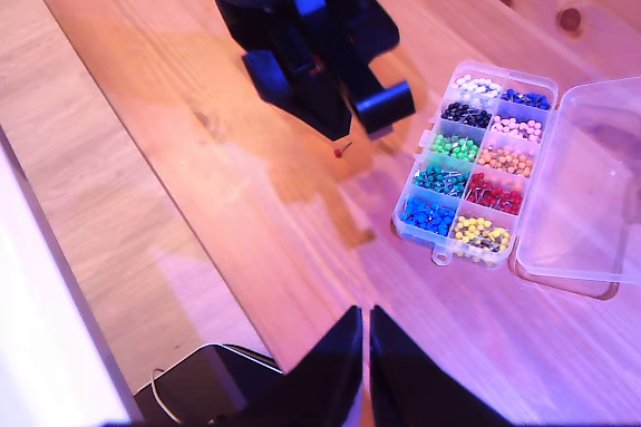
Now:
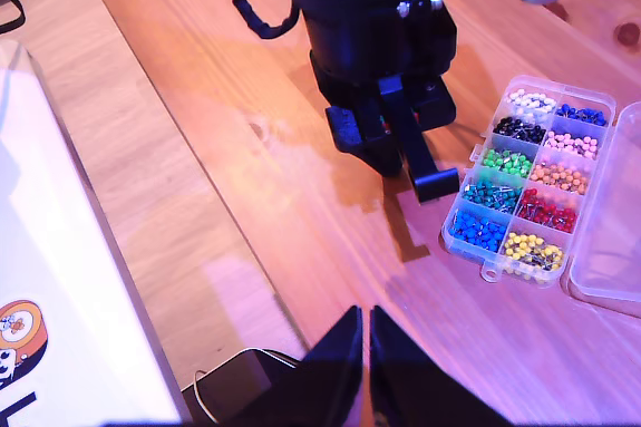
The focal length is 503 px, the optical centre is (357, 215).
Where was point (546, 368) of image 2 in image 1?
[496, 347]
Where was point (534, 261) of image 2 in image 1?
[483, 243]
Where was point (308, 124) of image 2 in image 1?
[255, 112]
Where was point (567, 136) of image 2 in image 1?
[513, 120]
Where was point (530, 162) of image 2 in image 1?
[477, 146]
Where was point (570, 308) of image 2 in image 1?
[518, 288]
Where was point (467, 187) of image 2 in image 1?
[417, 173]
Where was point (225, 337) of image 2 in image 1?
[183, 333]
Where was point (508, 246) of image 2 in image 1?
[458, 230]
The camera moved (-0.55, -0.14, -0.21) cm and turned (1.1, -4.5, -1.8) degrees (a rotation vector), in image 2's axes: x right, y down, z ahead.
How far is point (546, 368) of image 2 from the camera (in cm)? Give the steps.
Same point in image 1: (496, 347)
Lens distortion: small
Corrected for the turn = (496, 347) rotated by (-1.1, 4.5, 1.8) degrees = (536, 366)
Shift in x = 536 − 546 = -10 px
Pixels from centre = 536 − 357 = 179 px
Depth = (focal length × move right − pixels from centre × move ahead) ÷ shift = (503 × (-0.55) − 179 × (-0.21)) ÷ (-10) = (-276.65 − (-37.59)) ÷ (-10) = -239.06 ÷ (-10) = 23.9 cm
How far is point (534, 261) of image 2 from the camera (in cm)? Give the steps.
Same point in image 1: (483, 243)
Lens distortion: small
Corrected for the turn = (483, 243) rotated by (-1.1, 4.5, 1.8) degrees = (525, 258)
Shift in x = 525 − 534 = -9 px, too small to triangulate
Depth by eye ≈ 26.6 cm
